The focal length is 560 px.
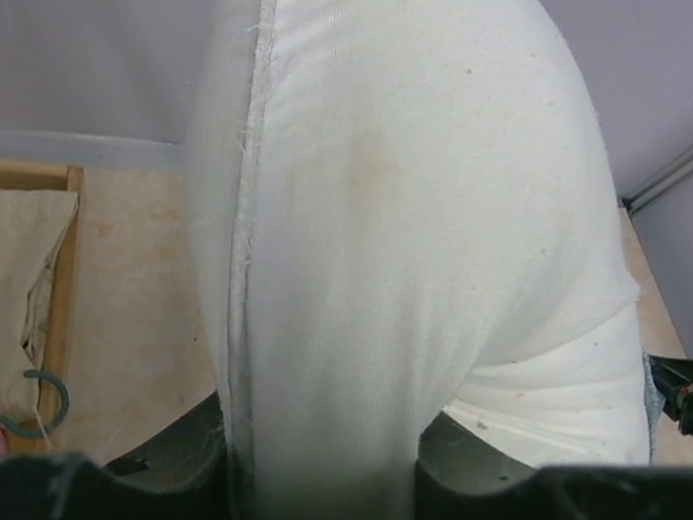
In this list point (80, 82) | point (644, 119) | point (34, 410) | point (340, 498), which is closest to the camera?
point (340, 498)

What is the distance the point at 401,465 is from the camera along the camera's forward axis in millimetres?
76

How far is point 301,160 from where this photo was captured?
0.088 meters

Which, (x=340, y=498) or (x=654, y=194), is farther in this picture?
(x=654, y=194)

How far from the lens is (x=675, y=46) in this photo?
72.7 cm

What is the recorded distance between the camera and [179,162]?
28.61 inches

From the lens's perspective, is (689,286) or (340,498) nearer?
(340,498)

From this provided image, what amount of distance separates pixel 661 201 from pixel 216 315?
3.598 ft

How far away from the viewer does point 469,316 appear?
94 mm

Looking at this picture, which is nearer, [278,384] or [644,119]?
[278,384]

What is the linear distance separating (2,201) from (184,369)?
0.845 feet

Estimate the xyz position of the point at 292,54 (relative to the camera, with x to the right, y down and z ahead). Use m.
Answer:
(-0.010, -0.034, 0.093)

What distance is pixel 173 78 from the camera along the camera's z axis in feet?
2.057

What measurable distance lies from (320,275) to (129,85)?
2.057ft

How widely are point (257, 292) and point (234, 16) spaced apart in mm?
49

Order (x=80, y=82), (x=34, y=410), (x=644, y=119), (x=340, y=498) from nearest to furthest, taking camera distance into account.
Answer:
(x=340, y=498) → (x=34, y=410) → (x=80, y=82) → (x=644, y=119)

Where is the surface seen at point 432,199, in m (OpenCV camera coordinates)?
(0.013, -0.010, 0.092)

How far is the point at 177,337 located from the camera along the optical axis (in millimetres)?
613

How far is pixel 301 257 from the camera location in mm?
85

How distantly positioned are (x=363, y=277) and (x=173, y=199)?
0.655 m

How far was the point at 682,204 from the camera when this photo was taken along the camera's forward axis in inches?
38.41

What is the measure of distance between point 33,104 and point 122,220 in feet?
0.537

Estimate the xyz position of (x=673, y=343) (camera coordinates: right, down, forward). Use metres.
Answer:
(0.515, 0.133, 0.897)
